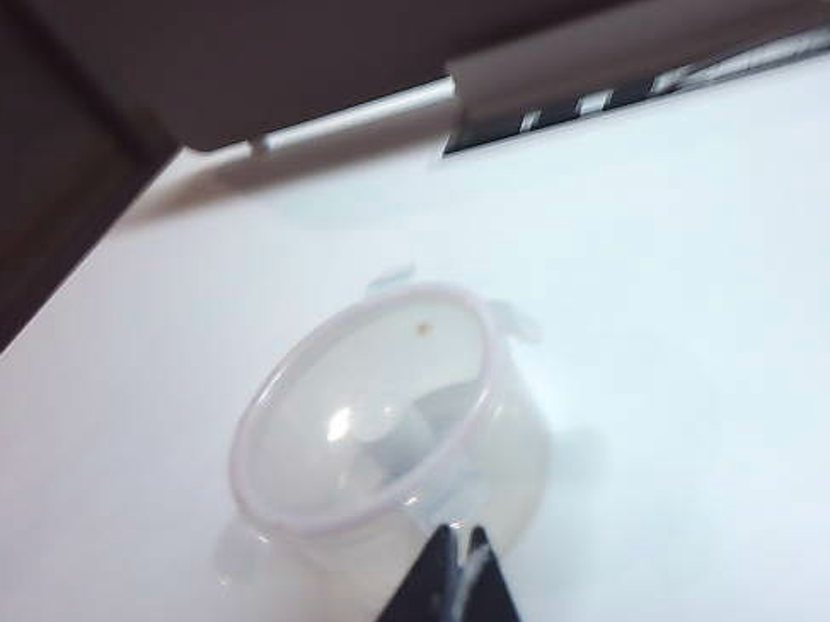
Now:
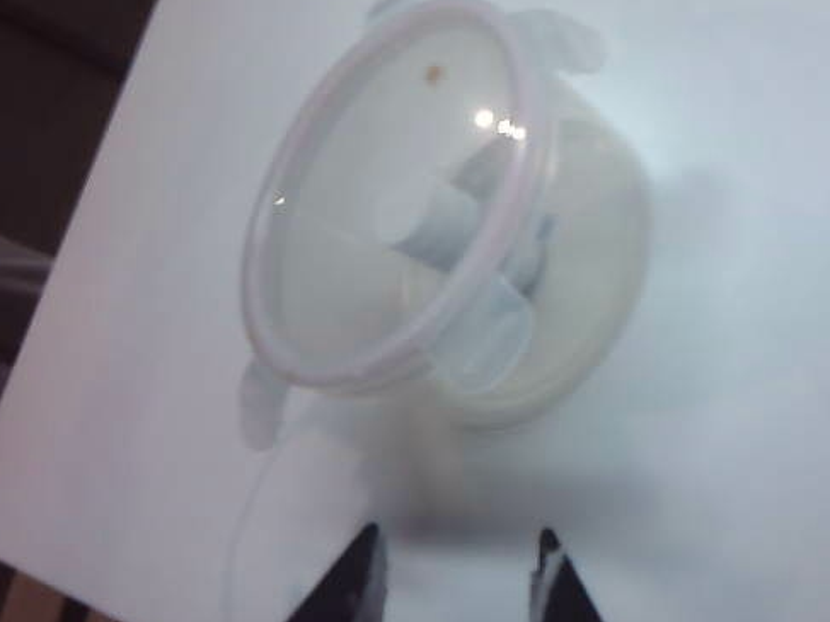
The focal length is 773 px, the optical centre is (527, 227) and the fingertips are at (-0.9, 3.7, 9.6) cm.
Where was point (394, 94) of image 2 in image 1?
[388, 336]
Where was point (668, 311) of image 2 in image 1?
[558, 522]
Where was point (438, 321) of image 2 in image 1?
[408, 493]
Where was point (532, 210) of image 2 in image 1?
[485, 428]
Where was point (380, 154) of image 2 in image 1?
[365, 377]
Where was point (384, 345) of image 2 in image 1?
[359, 507]
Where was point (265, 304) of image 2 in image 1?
[249, 473]
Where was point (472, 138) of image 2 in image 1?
[441, 377]
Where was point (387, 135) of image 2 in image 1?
[374, 365]
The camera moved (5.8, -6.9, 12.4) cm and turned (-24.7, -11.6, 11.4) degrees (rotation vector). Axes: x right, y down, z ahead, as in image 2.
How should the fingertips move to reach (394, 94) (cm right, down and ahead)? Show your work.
Same point in image 1: (388, 336)
Lens distortion: small
Corrected for the turn = (388, 336) rotated by (24.7, 11.6, -11.4) degrees = (536, 8)
Shift in x = 536 - 394 = 142 px
Pixels from centre = 536 - 527 = 9 px
Depth = (focal length × move right - pixels from centre × move ahead) / shift = (773 × 5.8 - 9 × 12.4) / 142 = (4483.4 - 111.6) / 142 = 4371.8 / 142 = 30.8 cm
Right of the camera = (x - centre x) × depth / focal length = (394 - 527) × 30.8 / 773 = -5.3 cm
Down from the camera = (y - centre y) × depth / focal length = (94 - 227) × 30.8 / 773 = -5.3 cm
From the fingertips = (right, down, depth) - fingertips = (-5.3, -5.3, 30.8) - (-0.9, 3.7, 9.6) = (-4.4, -9.0, 21.2) cm
Between the fingers? no
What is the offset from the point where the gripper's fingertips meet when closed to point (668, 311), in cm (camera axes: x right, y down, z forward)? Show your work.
Same point in image 1: (558, 522)
Lens distortion: small
Corrected for the turn = (558, 522) rotated by (24.7, 11.6, -11.4) degrees = (737, 153)
Shift in y = 153 - 311 = -158 px
Pixels from centre = 153 - 227 = -74 px
Depth = (focal length × move down - pixels from centre × move ahead) / shift = (773 × (-6.9) - (-74) × 12.4) / (-158) = (-5333.7 - (-917.6)) / (-158) = -4416.1 / (-158) = 28.0 cm
Right of the camera = (x - centre x) × depth / focal length = (668 - 527) × 28.0 / 773 = 5.1 cm
Down from the camera = (y - centre y) × depth / focal length = (311 - 227) × 28.0 / 773 = 3.0 cm
From the fingertips = (right, down, depth) - fingertips = (5.1, 3.0, 28.0) - (-0.9, 3.7, 9.6) = (6.0, -0.7, 18.4) cm
Between the fingers? no
